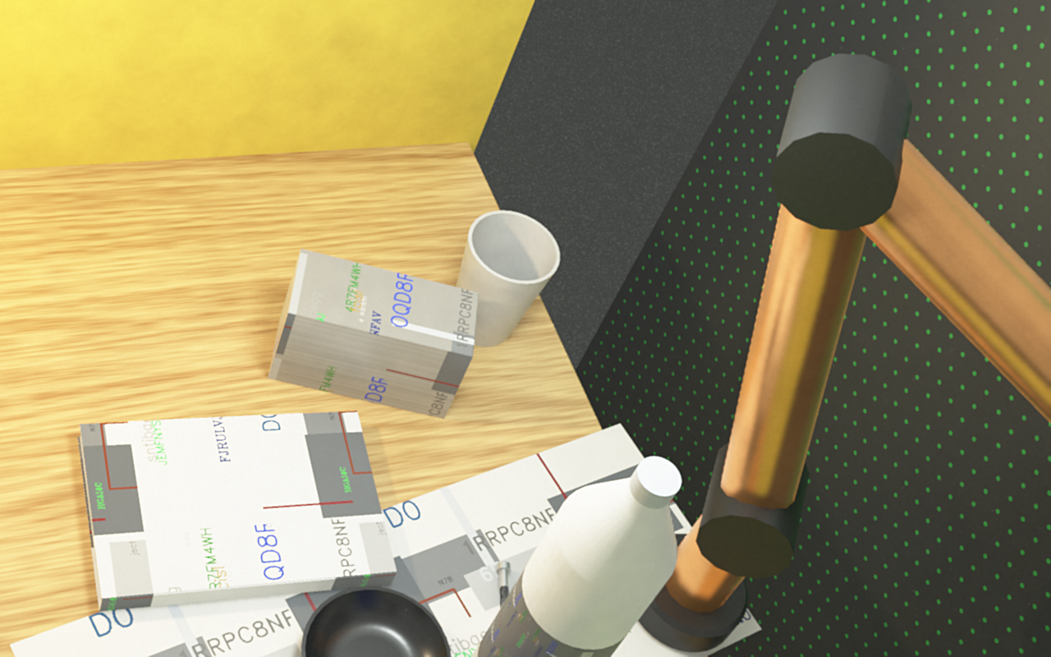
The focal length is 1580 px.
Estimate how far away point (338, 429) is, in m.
1.328
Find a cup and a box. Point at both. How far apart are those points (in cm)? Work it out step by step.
Cup: at (511, 258), depth ≈ 145.7 cm
Box: at (374, 334), depth ≈ 131.0 cm
Offset in the image plane ≈ 13.2 cm
Depth offset = 145.7 - 131.0 = 14.7 cm
Straight-line distance = sqrt(offset in the image plane^2 + depth offset^2) = sqrt(13.2^2 + 14.7^2) = 19.8 cm
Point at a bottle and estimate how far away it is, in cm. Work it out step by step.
Pixel: (592, 570)
Edge pixels: (540, 541), (647, 605)
Apparent size = sqrt((647 - 540)^2 + (605 - 541)^2) = 125 px
Physical size ≈ 8.5 cm
Depth = focal length * physical size / apparent size = 1580 * 8.5 / 125 = 107.4 cm
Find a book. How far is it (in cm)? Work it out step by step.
Pixel: (231, 508)
Edge pixels: (87, 518), (376, 490)
Apparent size = sqrt((376 - 87)^2 + (518 - 490)^2) = 290 px
Physical size ≈ 23.1 cm
Depth = focal length * physical size / apparent size = 1580 * 23.1 / 290 = 125.9 cm
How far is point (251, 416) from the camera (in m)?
1.309
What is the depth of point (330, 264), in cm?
134.0
